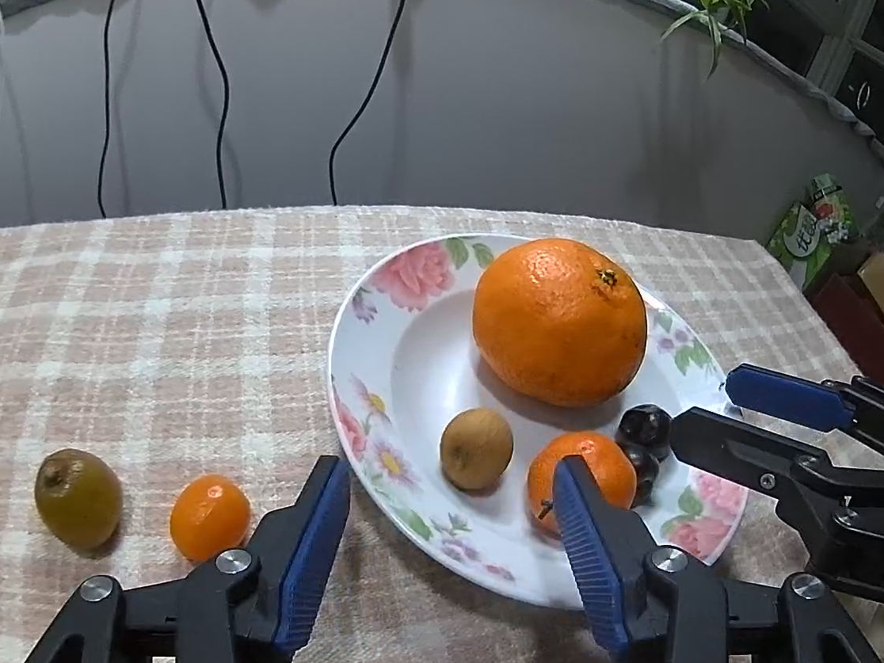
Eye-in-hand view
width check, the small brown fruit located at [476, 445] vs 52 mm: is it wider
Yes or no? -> no
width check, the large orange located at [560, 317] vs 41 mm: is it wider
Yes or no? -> yes
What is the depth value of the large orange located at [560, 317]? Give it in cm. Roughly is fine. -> 17 cm
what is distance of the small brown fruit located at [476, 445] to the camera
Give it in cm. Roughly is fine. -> 16 cm
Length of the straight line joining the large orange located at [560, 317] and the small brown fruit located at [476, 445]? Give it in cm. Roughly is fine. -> 5 cm
